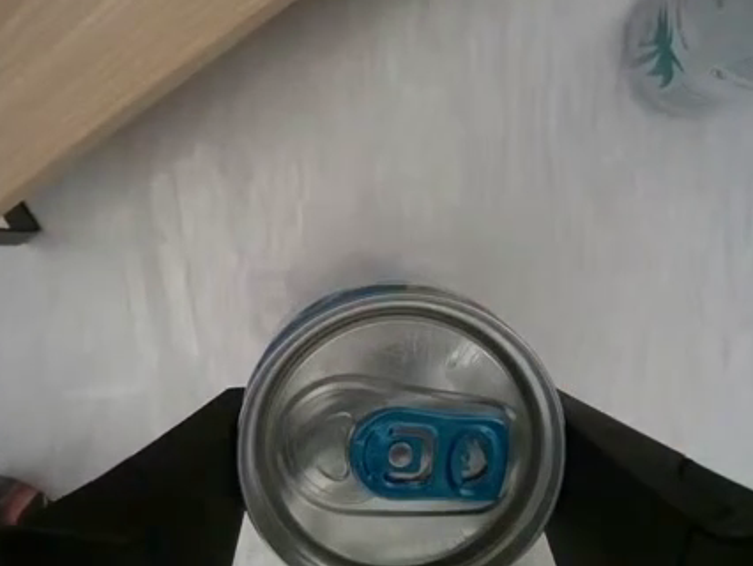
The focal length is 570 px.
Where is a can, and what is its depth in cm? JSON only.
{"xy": [402, 428], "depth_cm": 8.3}
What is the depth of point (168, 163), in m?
0.245
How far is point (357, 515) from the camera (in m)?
0.085
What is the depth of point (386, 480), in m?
0.083
